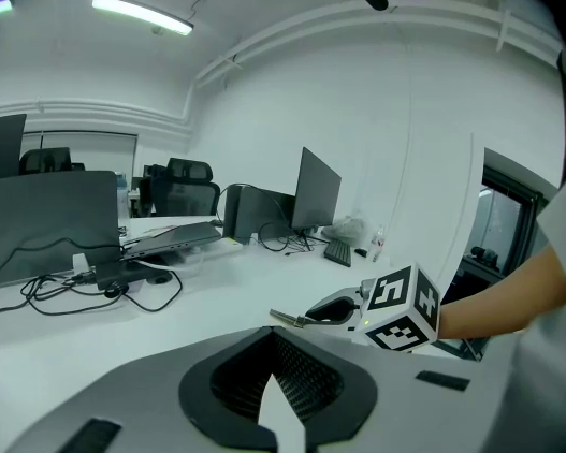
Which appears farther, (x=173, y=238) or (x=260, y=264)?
(x=260, y=264)

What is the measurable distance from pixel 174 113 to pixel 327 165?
2982 mm

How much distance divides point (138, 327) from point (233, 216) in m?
0.494

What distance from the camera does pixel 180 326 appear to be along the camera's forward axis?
0.732ft

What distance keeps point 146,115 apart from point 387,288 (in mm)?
3361

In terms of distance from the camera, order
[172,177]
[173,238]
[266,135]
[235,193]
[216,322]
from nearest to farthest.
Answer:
[216,322], [173,238], [235,193], [172,177], [266,135]

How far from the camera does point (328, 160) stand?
4.750 ft

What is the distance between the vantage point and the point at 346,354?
2.60 inches

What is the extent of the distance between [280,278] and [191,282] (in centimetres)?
26.2

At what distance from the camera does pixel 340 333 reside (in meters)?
0.190

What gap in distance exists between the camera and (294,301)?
0.389 metres

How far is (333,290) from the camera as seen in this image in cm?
48.1

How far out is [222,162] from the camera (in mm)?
2297

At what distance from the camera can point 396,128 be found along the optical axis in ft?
3.591

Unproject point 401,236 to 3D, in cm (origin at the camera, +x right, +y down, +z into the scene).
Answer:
(92.6, 6.0, 113.2)

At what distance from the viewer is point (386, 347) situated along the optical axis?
0.137m

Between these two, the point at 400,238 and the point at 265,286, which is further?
the point at 400,238

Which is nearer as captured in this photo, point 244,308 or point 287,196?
point 244,308

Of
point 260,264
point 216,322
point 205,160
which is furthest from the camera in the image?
point 205,160

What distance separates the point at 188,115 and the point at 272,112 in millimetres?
1682

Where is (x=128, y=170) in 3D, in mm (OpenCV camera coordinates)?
(-2755, -1121, 2160)

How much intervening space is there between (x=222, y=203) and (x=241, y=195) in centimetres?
187.0

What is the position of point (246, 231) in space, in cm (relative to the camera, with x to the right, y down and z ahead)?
(-15.5, 1.9, 67.4)
